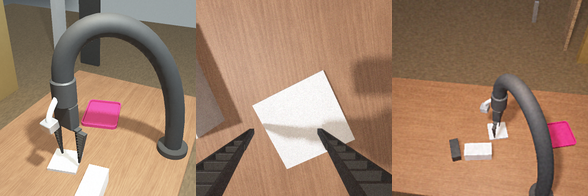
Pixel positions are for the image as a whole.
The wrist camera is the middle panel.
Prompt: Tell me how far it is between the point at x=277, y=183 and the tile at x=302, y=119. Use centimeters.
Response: Straight line: 9.0 centimeters.

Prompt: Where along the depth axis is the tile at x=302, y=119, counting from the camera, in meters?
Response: The depth is 0.153 meters.

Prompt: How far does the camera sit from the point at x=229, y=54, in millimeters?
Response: It's about 150 millimeters away.

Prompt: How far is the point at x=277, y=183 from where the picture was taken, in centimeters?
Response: The camera is 17.4 centimeters from the point at x=277, y=183.

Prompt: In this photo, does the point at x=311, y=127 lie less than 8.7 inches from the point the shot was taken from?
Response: Yep.

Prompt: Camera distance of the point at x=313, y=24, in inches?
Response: I'd say 5.8 inches.

